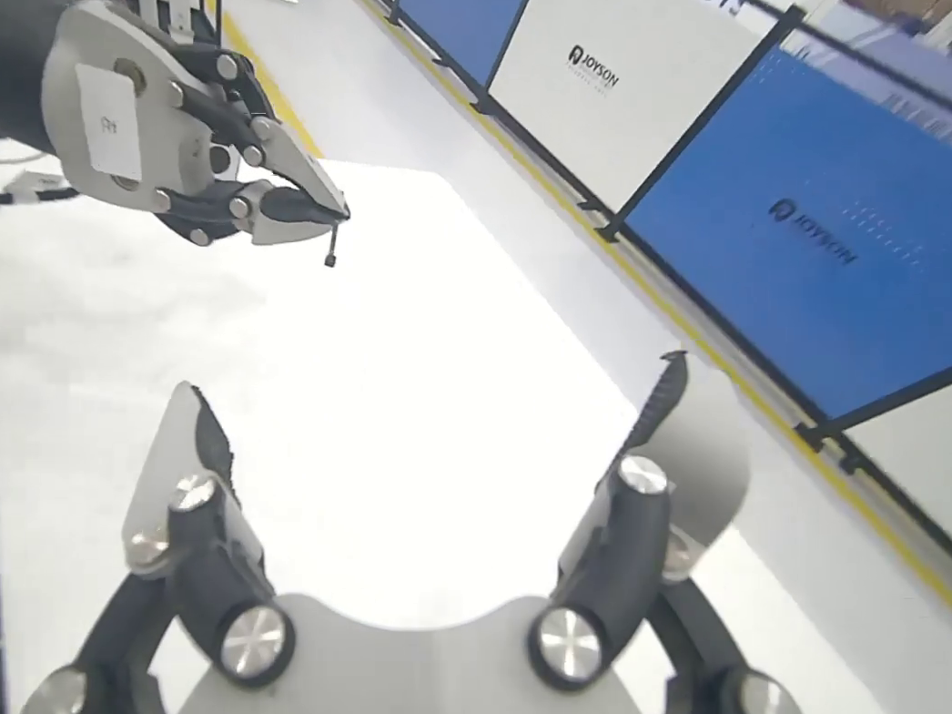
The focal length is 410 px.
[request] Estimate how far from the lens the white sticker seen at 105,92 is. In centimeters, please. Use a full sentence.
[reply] The photo places the white sticker seen at 105,92 at a depth of 18.8 cm.
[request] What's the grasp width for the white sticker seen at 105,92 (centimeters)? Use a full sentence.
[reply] The span of the white sticker seen at 105,92 from edge to edge is 2.6 cm.
